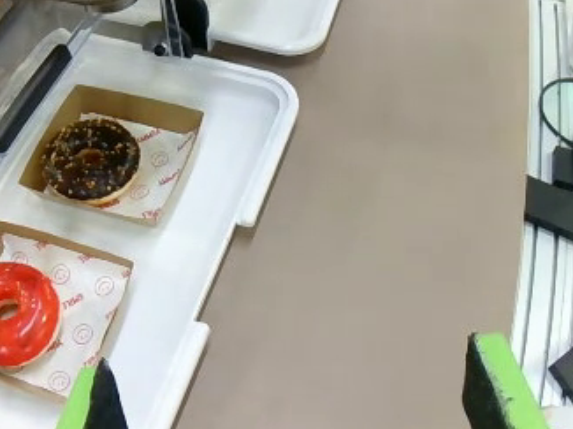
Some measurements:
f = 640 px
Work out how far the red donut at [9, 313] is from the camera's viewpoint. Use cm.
I'd say 49.5 cm.

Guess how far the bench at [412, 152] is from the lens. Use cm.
Around 63.9 cm.

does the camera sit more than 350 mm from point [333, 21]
Yes.

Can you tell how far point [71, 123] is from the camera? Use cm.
61.3 cm or so.

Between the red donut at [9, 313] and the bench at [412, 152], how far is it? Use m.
0.413 m

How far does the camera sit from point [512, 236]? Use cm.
Maybe 59.2 cm.

